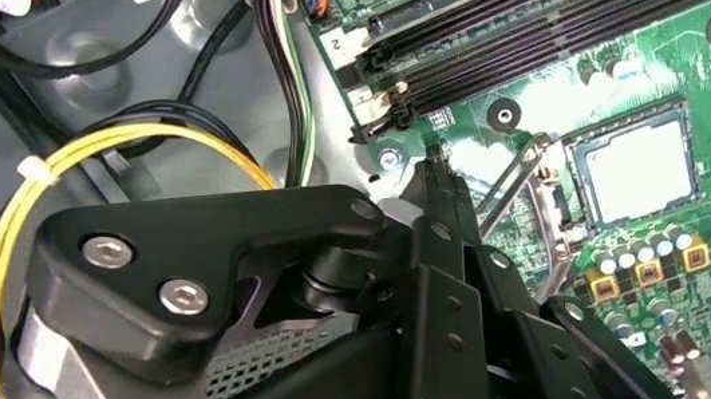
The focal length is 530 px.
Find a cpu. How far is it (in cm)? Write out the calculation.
Location: (636, 168)
Edge pixels: (583, 188), (689, 151)
Size in pixels = sqrt((689 - 583)**2 + (188 - 151)**2) = 112 px
True size ~ 3.9 cm
Depth = focal length * true size / size in pixels = 530 * 3.9 / 112 = 18.5 cm
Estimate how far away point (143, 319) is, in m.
0.068
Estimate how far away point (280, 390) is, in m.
0.070
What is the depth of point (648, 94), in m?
0.182
